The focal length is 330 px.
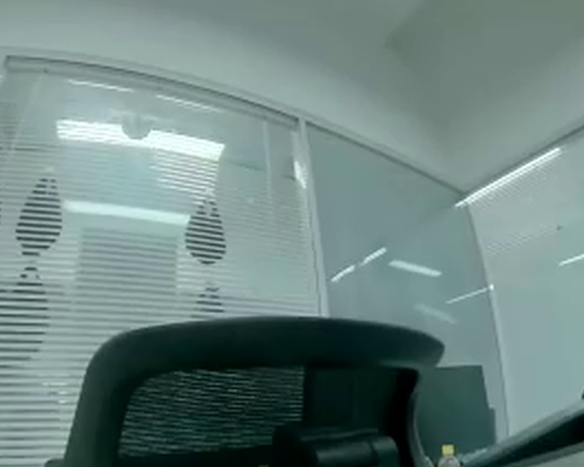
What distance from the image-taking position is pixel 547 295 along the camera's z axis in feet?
4.79

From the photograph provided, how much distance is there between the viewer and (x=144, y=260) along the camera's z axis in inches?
37.48

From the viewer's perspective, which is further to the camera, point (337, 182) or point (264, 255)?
point (337, 182)

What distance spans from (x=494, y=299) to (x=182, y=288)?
5.313 ft

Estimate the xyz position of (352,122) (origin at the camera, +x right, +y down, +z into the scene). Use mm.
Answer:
(294, -549, 1707)

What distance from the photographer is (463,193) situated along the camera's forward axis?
1.98 metres

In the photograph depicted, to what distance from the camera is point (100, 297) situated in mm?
841

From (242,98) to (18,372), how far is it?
4.108ft

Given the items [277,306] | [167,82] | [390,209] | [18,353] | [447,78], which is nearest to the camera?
[18,353]

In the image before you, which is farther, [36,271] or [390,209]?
[390,209]

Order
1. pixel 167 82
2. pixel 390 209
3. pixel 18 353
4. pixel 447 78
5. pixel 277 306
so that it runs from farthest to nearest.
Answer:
pixel 447 78
pixel 390 209
pixel 167 82
pixel 277 306
pixel 18 353

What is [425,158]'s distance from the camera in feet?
6.26

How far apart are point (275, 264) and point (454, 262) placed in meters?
1.03

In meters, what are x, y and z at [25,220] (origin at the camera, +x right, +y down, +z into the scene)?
(-0.762, -0.090, 0.842)

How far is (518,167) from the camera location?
175.1 cm

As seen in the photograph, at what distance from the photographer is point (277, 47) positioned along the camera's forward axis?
173.2 centimetres

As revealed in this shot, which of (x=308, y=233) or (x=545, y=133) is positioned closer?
(x=308, y=233)

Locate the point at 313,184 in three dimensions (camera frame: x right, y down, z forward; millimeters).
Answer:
(84, -196, 1399)

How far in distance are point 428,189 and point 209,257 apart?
1.27 m

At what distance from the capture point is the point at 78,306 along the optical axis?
802 mm

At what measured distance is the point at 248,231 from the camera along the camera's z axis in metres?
1.17

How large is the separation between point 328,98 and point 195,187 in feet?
2.96

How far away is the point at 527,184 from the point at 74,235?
6.779ft
